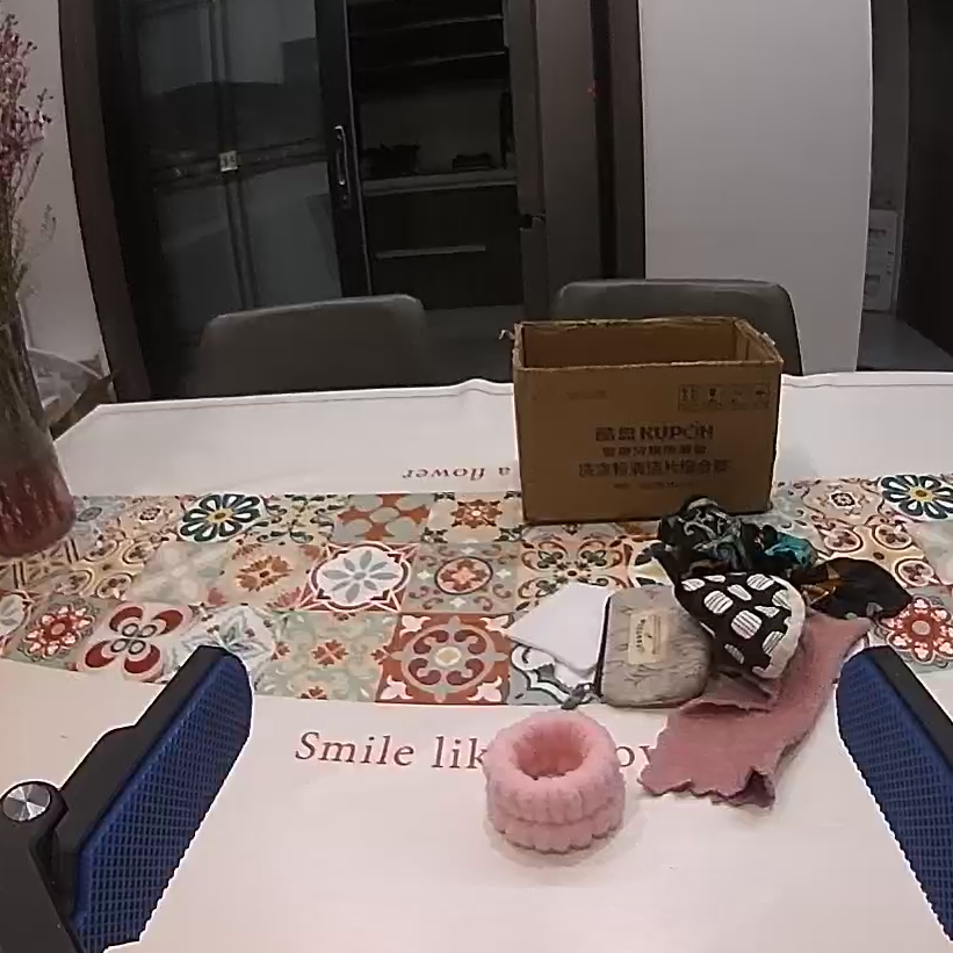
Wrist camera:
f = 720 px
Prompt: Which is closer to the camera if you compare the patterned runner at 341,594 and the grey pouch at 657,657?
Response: The grey pouch

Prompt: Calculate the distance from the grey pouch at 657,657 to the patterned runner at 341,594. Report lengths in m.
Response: 0.28 meters

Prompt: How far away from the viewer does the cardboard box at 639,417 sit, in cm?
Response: 61 centimeters

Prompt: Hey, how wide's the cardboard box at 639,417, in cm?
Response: 23 centimeters

